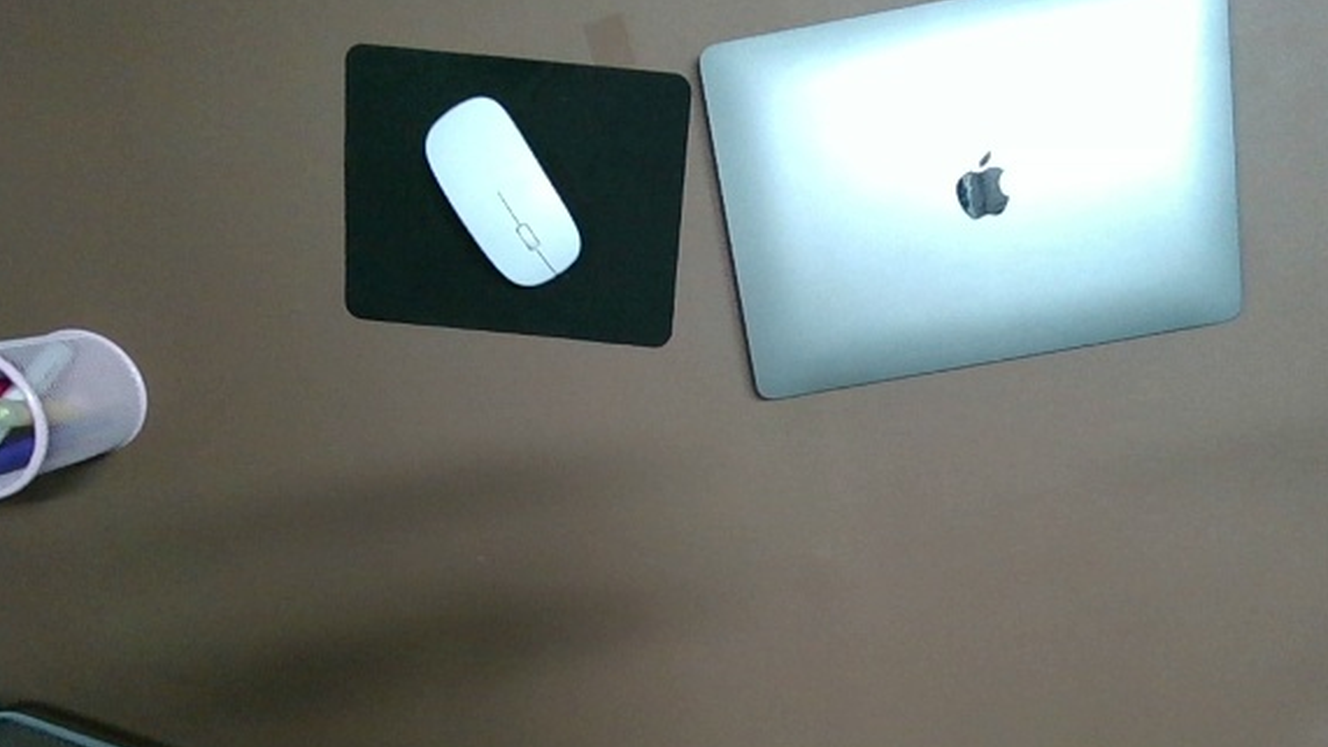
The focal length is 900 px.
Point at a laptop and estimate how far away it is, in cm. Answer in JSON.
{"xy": [984, 178], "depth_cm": 53.4}
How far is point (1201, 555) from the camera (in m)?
0.592
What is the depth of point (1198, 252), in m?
0.543
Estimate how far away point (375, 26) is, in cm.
52.4
